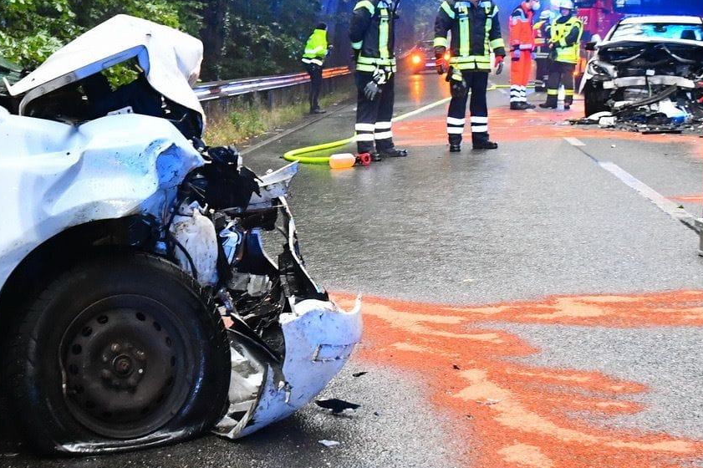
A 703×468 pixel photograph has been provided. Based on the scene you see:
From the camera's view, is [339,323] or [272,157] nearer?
[339,323]

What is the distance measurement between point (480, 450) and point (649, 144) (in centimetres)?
1258

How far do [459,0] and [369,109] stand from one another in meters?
2.04

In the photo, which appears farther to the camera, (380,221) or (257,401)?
(380,221)

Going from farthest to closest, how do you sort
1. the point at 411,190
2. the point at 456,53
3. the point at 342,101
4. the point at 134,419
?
the point at 342,101
the point at 456,53
the point at 411,190
the point at 134,419

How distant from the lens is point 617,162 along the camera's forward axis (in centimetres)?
1444

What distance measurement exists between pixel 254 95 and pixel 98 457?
18145 mm

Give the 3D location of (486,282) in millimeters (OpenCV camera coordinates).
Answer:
(800, 285, 7724)

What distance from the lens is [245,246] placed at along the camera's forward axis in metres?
5.06

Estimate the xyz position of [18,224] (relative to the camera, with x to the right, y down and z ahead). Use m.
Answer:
(-1.09, -0.03, 4.09)

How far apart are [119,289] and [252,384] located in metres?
0.78

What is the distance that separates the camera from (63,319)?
165 inches

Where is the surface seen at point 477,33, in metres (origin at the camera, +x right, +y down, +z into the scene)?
(1.54, -2.47, 15.85)

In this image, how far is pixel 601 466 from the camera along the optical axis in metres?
4.44

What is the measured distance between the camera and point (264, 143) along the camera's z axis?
1896 cm

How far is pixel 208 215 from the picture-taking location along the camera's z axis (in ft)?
16.0

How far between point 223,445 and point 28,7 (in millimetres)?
7892

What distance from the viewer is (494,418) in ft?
16.4

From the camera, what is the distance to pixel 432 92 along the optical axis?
36385 mm

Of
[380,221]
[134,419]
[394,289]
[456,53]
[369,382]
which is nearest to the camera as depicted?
[134,419]

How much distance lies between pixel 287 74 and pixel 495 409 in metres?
22.9

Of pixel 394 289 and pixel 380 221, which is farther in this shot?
pixel 380 221

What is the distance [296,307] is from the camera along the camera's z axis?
4589mm
